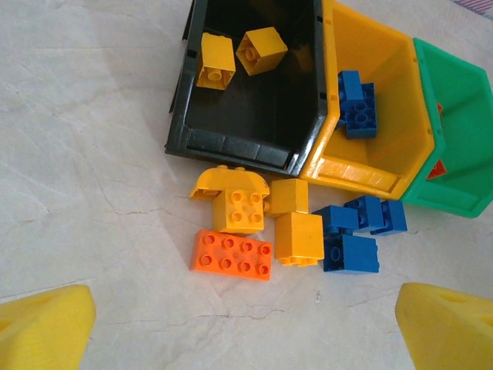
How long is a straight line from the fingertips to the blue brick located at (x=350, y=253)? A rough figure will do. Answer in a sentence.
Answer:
From the end effector fingertips to the blue brick located at (x=350, y=253) it is 8in.
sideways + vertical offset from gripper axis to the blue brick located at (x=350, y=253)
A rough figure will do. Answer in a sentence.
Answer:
Aligning the claw with the blue brick located at (x=350, y=253) in the tool frame takes 4in to the right and 4in down.
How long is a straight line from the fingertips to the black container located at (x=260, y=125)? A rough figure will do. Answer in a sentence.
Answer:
From the end effector fingertips to the black container located at (x=260, y=125) it is 10in.
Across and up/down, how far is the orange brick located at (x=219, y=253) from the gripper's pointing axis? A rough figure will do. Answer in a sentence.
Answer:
To center the orange brick located at (x=219, y=253) on the tool axis, the gripper moves 1in to the left and 3in down.
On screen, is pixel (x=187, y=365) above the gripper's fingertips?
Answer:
No.
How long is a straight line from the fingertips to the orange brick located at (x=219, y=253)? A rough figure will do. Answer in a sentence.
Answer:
From the end effector fingertips to the orange brick located at (x=219, y=253) it is 6in.
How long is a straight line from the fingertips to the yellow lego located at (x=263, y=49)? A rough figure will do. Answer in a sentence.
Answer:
From the end effector fingertips to the yellow lego located at (x=263, y=49) it is 11in.
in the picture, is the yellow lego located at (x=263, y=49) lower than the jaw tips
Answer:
No.
